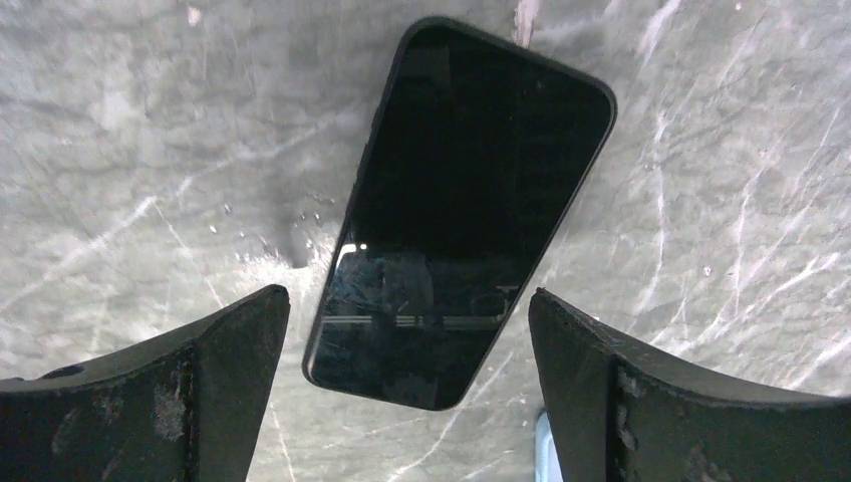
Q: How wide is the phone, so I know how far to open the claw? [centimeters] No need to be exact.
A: 7 cm.
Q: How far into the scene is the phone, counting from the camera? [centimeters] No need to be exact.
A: 13 cm.
